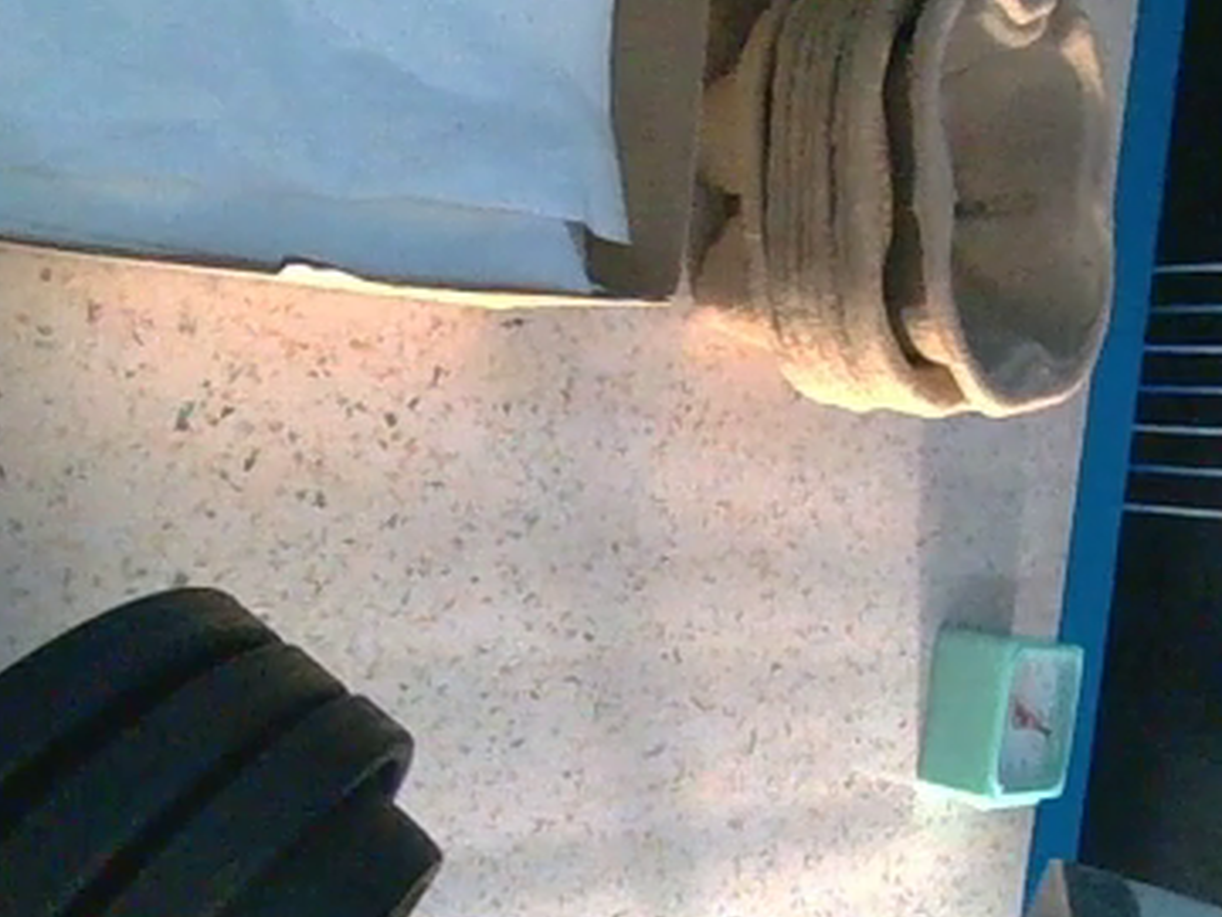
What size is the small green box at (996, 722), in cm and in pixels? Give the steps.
Real size ≈ 6.0 cm
Edges: (984, 802), (1010, 634)
Size in pixels = √((1010 − 984)² + (802 − 634)²) = 170 px
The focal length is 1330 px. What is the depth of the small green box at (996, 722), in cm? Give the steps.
Depth = focal length × real size / size in pixels = 1330 × 6.0 / 170 = 46.9 cm
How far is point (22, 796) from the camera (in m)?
0.133
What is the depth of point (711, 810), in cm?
39.3
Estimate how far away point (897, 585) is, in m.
0.459
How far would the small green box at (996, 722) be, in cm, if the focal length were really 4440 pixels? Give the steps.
Depth = focal length × real size / size in pixels = 4440 × 6.0 / 170 = 156.7 cm
